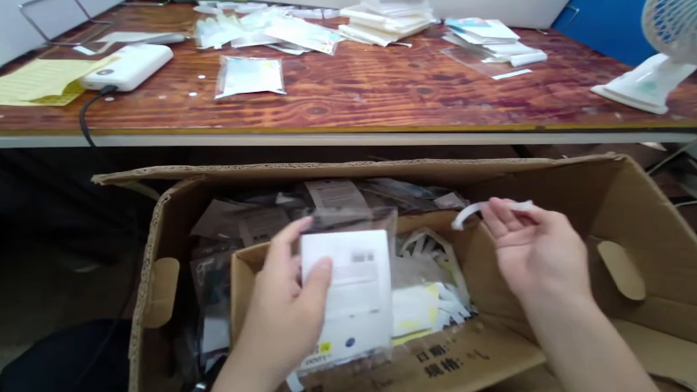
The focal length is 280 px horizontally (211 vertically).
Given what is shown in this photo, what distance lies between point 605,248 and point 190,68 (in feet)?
2.373

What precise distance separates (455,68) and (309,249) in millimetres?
498

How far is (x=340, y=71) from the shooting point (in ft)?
1.445

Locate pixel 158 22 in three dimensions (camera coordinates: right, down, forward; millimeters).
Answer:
(-420, -497, 516)

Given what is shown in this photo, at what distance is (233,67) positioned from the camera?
1.330 feet

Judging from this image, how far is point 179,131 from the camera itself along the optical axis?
1.101ft

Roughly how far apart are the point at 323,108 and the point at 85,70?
338mm

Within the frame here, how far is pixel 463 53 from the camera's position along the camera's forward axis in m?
0.524

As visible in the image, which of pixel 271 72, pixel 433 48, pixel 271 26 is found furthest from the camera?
pixel 433 48

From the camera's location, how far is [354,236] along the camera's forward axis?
0.287m

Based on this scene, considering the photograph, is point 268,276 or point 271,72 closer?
point 268,276

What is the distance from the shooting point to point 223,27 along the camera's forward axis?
0.478 m

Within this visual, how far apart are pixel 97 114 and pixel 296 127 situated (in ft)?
0.859

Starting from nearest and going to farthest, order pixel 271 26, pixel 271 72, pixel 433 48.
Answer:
pixel 271 72 → pixel 271 26 → pixel 433 48

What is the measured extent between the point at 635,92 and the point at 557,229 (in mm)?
421

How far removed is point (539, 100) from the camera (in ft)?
1.400

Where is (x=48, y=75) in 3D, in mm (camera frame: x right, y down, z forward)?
(-418, -219, 348)

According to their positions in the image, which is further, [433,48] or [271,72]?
[433,48]

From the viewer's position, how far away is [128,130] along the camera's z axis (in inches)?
12.93

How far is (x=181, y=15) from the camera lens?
0.542 m

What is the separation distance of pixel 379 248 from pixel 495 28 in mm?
660

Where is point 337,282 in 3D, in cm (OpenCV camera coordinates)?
(-0.9, 9.7, 27.0)

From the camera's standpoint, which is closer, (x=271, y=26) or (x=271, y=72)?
(x=271, y=72)
